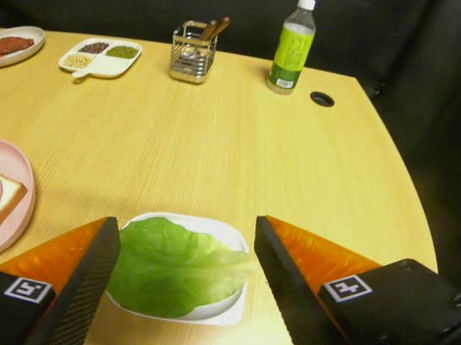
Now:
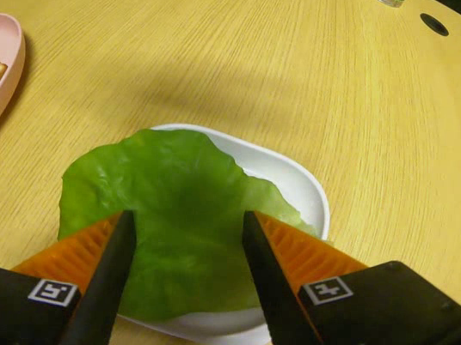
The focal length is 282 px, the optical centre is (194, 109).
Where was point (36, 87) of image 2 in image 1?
[44, 201]
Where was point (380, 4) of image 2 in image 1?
[275, 96]
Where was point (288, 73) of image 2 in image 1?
[212, 172]
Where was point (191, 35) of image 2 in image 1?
[143, 153]
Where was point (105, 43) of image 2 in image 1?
[84, 163]
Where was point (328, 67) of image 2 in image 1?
[238, 162]
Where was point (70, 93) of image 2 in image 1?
[71, 202]
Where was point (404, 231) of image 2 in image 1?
hidden
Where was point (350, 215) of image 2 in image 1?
hidden
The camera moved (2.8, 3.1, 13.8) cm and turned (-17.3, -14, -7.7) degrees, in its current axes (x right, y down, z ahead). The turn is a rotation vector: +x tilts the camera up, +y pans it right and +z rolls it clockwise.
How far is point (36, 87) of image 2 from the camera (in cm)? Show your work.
Match in image 1: (44, 201)
Lens distortion: too large to triangulate
Estimated depth ≈ 23.3 cm
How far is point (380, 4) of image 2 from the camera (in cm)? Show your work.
Match in image 1: (275, 96)
Lens distortion: too large to triangulate
Estimated depth ≈ 32.3 cm
